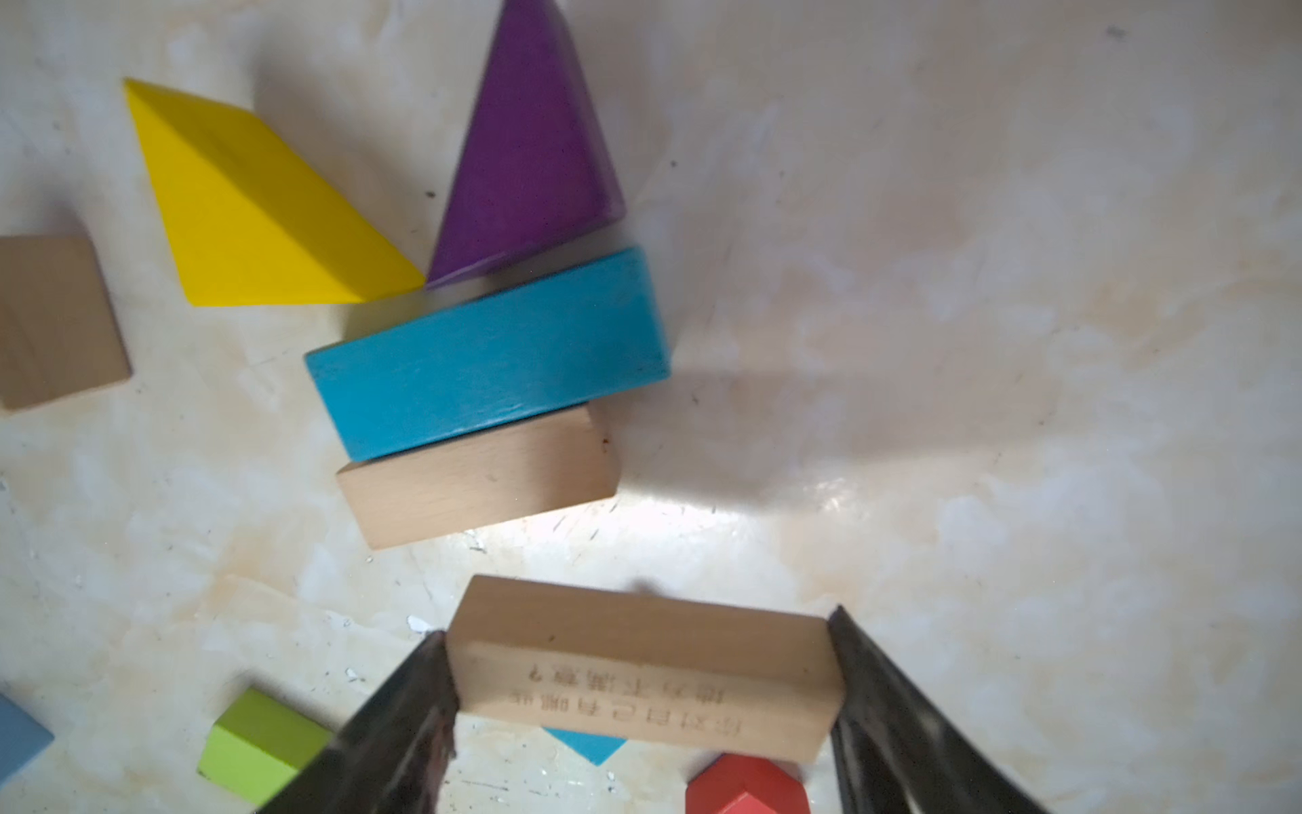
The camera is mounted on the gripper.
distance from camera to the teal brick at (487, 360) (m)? approx. 0.111m
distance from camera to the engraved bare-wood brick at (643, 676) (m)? approx. 0.085m
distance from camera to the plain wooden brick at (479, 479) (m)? approx. 0.122m
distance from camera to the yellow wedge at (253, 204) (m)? approx. 0.093m
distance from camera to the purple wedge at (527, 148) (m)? approx. 0.086m
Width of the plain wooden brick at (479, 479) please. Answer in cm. approx. 2.5cm
